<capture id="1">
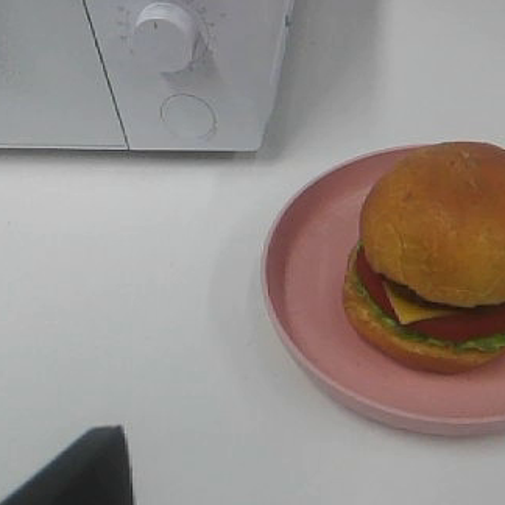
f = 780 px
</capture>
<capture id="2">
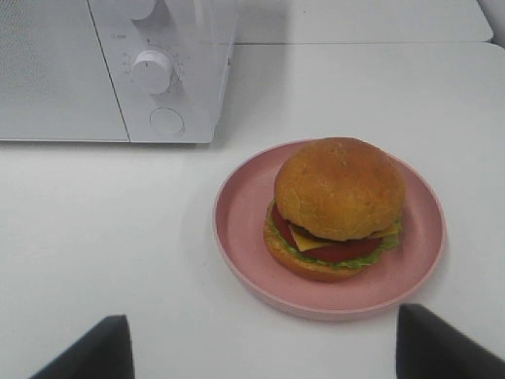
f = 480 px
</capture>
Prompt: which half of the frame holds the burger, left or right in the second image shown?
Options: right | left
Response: right

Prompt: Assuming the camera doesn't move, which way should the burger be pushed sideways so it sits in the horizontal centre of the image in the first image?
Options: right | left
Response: left

